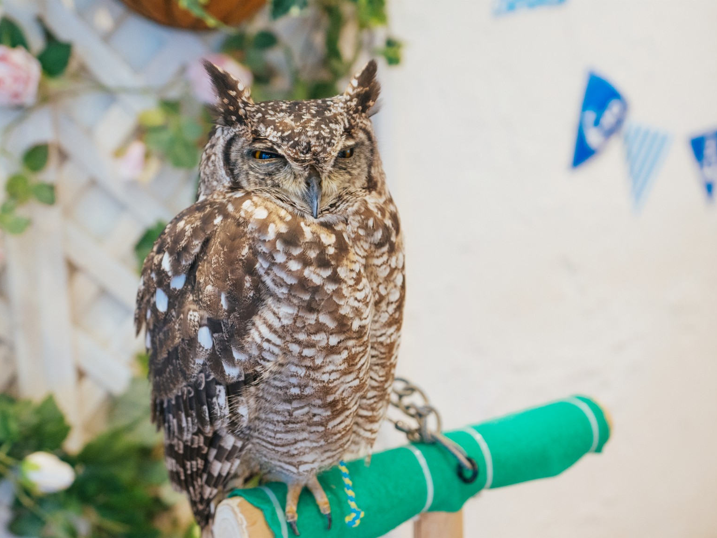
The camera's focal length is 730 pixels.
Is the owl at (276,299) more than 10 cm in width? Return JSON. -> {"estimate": true}
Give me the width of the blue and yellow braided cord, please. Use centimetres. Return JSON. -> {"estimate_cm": 0.8}
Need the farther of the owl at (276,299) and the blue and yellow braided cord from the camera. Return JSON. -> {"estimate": "blue and yellow braided cord"}
